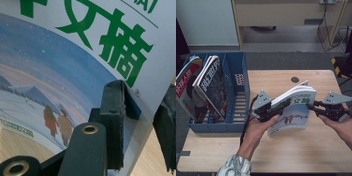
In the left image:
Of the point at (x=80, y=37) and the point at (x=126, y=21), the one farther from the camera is the point at (x=80, y=37).
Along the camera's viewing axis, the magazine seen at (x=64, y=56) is 15 centimetres out.
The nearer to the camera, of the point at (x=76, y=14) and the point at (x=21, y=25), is the point at (x=76, y=14).
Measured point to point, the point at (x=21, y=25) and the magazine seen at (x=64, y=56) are 4 centimetres apart.
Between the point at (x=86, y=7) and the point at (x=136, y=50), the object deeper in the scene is the point at (x=86, y=7).
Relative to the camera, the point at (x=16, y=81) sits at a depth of 20 centimetres.
